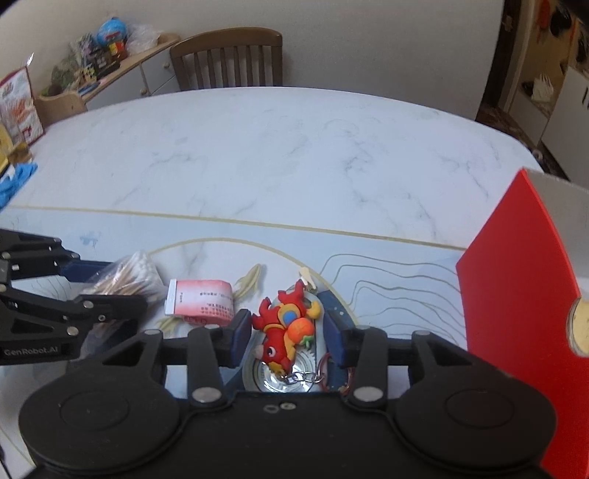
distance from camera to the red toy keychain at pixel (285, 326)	14.0cm
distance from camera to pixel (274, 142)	30.9cm
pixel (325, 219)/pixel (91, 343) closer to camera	pixel (91, 343)
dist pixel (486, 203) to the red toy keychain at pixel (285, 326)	26.1cm
